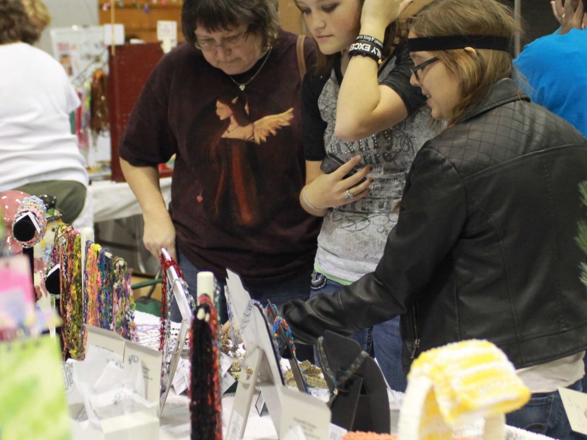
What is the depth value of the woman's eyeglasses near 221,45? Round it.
2.8 m

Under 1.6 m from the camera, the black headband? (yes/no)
no

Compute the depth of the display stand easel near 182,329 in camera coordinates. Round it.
2.2 m

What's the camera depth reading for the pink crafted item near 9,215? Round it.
2.5 m

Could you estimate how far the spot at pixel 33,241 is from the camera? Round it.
2.5 m

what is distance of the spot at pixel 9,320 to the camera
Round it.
1.7 m

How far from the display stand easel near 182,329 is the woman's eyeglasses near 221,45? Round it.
0.8 m

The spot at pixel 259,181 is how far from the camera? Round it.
2.9 m

